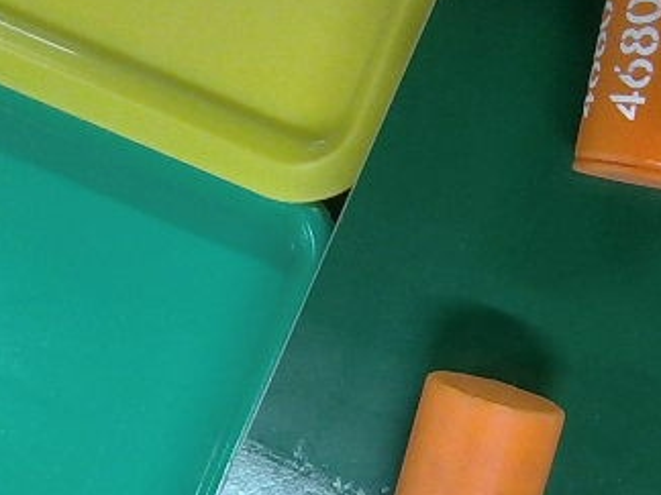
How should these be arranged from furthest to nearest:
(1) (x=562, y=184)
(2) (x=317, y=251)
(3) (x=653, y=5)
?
(2) (x=317, y=251)
(1) (x=562, y=184)
(3) (x=653, y=5)

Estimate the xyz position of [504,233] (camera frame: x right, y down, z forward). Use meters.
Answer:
(0.058, -0.005, 0.312)

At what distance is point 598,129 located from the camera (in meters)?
0.28

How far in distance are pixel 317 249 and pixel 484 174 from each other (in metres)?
0.08

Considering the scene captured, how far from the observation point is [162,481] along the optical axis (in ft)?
1.33

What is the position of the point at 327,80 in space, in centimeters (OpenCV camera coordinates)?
(-0.1, -6.7, 39.2)

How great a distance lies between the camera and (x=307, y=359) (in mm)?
324

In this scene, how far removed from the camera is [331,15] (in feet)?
1.29

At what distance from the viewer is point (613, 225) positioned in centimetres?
30.5

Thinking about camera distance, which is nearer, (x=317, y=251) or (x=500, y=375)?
(x=500, y=375)

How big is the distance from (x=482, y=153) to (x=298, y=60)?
111 millimetres

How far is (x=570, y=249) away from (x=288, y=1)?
162 mm

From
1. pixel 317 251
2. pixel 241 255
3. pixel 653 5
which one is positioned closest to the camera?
pixel 653 5

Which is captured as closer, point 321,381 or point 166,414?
point 321,381

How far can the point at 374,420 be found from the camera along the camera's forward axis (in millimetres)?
320

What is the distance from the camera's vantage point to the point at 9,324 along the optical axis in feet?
1.37

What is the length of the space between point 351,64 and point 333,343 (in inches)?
4.95

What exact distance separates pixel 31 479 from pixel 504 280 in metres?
0.23

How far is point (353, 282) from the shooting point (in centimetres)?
32.1

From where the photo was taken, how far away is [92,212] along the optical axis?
40.9 cm

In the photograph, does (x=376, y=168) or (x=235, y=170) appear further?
(x=235, y=170)

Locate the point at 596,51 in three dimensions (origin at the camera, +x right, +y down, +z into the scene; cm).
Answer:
(8.1, -6.0, 28.8)
